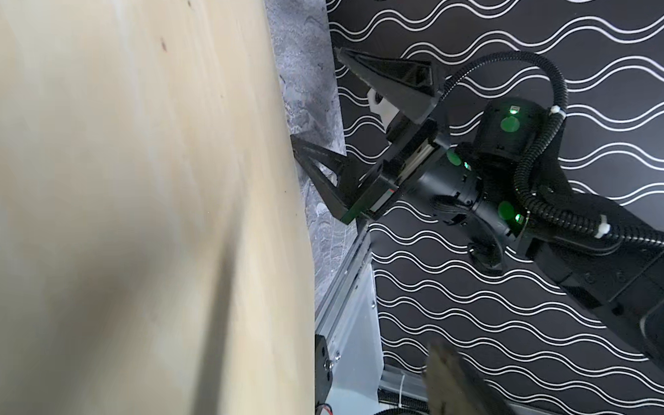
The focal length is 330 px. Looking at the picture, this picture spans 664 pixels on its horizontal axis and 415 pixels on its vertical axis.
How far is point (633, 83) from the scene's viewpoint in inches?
13.43

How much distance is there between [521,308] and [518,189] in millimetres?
277

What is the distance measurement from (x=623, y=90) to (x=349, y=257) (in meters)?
0.350

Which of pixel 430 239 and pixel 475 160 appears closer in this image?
pixel 475 160

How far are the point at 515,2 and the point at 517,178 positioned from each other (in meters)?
0.188

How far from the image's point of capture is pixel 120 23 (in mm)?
60

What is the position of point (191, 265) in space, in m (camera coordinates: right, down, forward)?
(-0.040, 0.015, 0.095)

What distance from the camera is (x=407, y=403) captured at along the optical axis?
62.0cm

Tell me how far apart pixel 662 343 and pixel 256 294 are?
26.5 centimetres

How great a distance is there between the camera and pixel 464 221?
32.1cm

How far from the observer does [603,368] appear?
1.626ft

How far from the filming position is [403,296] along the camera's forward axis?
578 mm

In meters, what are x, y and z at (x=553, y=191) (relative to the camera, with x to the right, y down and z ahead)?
(0.185, -0.014, 0.288)

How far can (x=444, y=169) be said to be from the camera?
0.286m

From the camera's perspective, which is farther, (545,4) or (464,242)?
(464,242)

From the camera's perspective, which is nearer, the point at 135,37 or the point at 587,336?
the point at 135,37

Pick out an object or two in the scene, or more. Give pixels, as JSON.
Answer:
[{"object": "pale board", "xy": [54, 150]}]

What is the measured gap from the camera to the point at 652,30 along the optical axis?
0.318 m
